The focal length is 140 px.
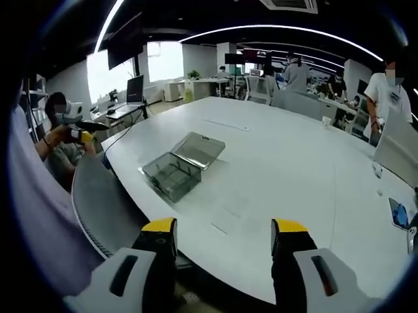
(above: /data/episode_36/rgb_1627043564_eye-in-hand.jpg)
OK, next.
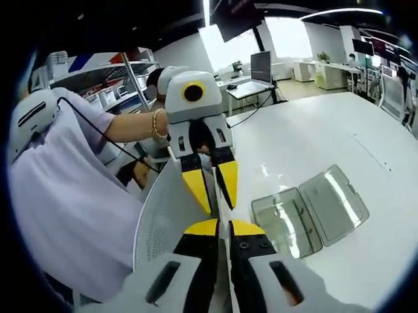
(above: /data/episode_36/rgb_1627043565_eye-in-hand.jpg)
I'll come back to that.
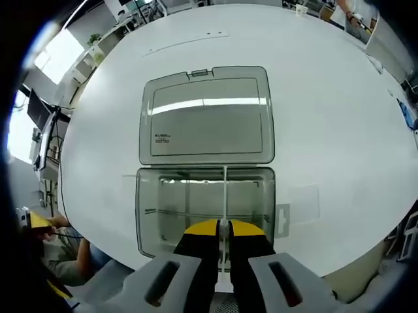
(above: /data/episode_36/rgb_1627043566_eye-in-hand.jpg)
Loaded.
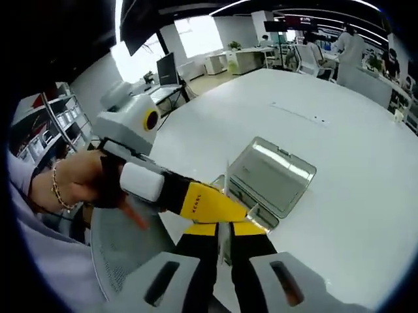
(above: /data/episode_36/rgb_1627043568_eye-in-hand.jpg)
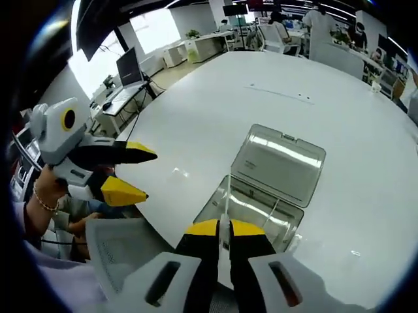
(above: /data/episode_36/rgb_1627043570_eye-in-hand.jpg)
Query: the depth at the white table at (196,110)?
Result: 48.2 cm.
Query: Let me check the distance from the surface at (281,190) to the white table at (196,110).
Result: It's about 40.0 cm.
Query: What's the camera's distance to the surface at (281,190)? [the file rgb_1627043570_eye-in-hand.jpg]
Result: Approximately 22.1 cm.
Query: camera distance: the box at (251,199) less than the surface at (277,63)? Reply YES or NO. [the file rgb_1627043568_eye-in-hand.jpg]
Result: YES
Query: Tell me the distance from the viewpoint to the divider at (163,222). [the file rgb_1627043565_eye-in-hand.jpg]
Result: 25.3 cm, roughly.
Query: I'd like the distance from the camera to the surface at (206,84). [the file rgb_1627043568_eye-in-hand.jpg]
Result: It's 334.6 cm away.
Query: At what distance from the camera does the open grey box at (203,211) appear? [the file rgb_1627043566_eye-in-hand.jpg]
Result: Its depth is about 17.3 cm.
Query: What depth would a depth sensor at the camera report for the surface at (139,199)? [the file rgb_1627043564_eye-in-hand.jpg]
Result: It's 34.4 cm away.
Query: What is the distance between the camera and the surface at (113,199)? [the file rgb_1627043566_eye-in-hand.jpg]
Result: It's about 19.8 cm away.
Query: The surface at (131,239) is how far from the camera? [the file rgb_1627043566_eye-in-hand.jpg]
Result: Looks like 17.5 cm.
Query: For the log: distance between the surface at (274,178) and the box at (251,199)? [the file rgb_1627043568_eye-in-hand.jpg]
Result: That's roughly 6.1 cm.
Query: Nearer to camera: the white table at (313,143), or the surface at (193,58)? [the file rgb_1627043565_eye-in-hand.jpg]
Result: The white table at (313,143) is closest.
